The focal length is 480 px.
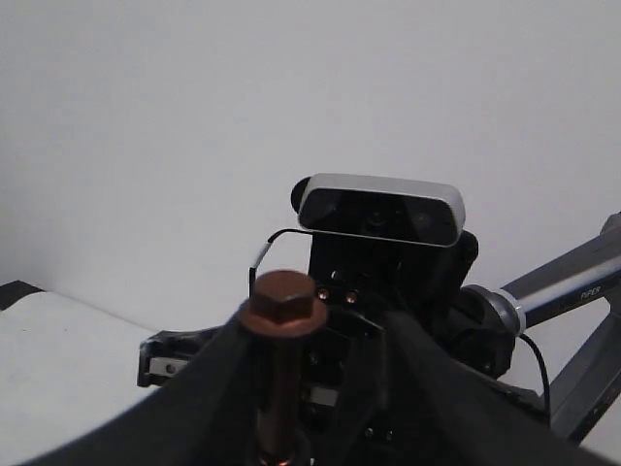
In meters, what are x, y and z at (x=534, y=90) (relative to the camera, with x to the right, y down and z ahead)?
(0.259, -0.141, 0.561)

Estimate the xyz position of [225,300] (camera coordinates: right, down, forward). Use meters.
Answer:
(-0.131, 0.135, 0.734)

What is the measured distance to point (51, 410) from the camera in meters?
0.56

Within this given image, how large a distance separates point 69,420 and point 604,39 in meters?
0.74

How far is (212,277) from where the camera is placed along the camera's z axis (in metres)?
0.73

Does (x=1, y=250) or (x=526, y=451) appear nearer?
(x=526, y=451)

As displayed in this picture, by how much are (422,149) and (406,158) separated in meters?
0.02

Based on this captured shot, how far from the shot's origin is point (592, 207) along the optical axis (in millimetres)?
585

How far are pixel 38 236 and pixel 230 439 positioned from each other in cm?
80.3

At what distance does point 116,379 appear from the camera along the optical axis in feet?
2.14

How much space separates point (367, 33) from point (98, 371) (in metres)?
0.56

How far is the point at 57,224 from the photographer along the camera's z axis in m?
0.76

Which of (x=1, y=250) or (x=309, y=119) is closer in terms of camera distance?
(x=309, y=119)

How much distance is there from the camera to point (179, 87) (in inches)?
25.74

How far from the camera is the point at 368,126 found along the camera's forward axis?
61.2cm

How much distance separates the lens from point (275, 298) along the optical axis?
102mm

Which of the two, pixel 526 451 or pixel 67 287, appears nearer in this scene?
pixel 526 451

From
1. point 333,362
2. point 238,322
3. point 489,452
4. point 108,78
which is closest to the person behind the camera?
point 489,452

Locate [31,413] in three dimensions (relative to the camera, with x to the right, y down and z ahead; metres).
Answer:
(-0.315, 0.226, 0.544)

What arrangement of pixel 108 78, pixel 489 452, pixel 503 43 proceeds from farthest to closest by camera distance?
pixel 108 78, pixel 503 43, pixel 489 452

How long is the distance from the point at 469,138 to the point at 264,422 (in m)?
0.53

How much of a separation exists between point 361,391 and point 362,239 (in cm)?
8.2

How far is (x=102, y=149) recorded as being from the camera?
70.6cm
